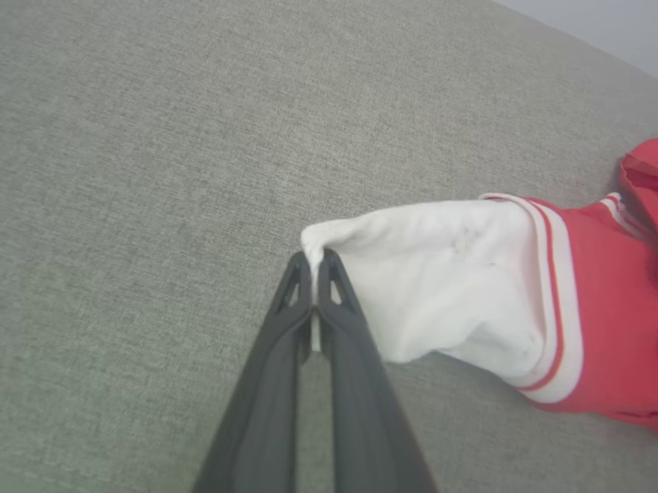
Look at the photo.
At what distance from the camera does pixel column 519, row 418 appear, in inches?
5.7 in
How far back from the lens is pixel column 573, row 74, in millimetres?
278 mm
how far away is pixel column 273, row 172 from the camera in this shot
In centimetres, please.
16.1 cm
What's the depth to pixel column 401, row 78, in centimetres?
21.3 cm
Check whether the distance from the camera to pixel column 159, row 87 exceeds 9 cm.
yes
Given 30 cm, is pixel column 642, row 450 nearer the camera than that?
yes
